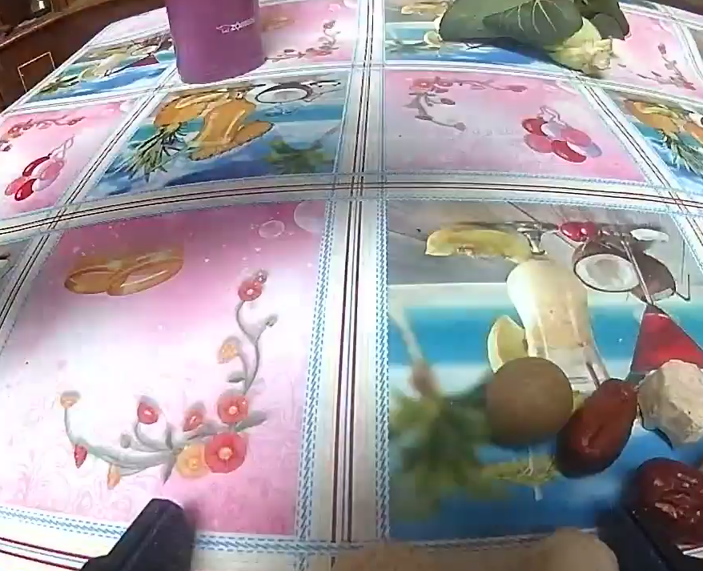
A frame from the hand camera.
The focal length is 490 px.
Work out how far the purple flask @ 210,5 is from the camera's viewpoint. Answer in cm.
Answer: 27 centimetres
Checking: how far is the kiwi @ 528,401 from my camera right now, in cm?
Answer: 11 centimetres
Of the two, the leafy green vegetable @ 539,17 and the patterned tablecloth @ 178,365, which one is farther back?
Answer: the leafy green vegetable
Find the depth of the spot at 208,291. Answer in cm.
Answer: 16 centimetres
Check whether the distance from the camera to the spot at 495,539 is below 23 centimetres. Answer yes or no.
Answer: yes
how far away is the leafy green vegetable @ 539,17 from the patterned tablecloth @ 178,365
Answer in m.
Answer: 0.31 metres
